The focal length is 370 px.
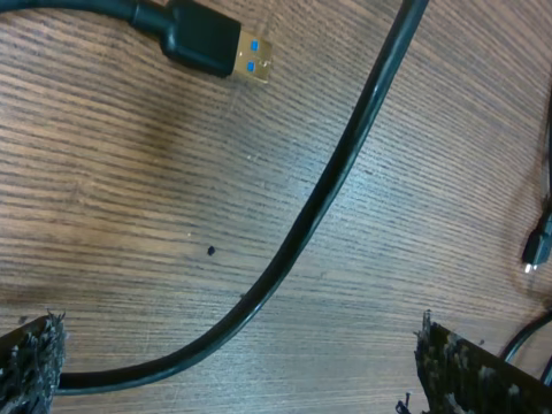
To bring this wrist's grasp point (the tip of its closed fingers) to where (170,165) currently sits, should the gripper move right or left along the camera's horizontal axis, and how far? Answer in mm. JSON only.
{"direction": "left", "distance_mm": 24}

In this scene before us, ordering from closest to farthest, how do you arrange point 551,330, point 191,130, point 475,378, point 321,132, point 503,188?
point 475,378 < point 191,130 < point 321,132 < point 503,188 < point 551,330

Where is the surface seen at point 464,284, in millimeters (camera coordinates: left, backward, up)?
(-109, -225, -45)

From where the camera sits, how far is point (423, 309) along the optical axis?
21.4 centimetres

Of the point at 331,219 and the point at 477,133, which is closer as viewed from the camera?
the point at 331,219

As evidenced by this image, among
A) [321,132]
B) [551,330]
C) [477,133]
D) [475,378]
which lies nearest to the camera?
[475,378]

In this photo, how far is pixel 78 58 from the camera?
9.1 centimetres

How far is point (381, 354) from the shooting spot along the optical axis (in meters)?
0.211

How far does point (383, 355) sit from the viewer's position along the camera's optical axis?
21.3cm

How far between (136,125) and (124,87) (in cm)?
1.1

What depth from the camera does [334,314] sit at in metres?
0.178

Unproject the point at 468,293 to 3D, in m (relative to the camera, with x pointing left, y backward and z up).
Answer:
(-0.115, -0.231, -0.052)

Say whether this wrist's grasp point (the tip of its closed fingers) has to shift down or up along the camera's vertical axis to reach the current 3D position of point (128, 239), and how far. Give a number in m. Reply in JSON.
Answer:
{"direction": "up", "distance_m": 0.024}

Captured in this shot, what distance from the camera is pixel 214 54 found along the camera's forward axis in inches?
3.87

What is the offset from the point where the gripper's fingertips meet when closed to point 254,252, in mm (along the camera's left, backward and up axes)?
(0, -47, 17)

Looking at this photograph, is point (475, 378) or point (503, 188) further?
point (503, 188)

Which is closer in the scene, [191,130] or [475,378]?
[475,378]

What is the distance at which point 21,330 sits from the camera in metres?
0.077

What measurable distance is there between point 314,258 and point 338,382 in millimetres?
86

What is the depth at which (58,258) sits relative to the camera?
106 millimetres

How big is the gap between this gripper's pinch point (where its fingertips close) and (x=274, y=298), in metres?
0.061

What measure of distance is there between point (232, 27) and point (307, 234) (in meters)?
0.059

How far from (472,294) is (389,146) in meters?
0.133

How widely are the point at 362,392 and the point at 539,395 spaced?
6.70 inches

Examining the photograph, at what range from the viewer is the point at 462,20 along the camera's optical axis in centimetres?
14.9

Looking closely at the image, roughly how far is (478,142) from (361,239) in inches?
2.92

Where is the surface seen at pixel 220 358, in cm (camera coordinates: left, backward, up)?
(2.3, -15.3, -6.3)
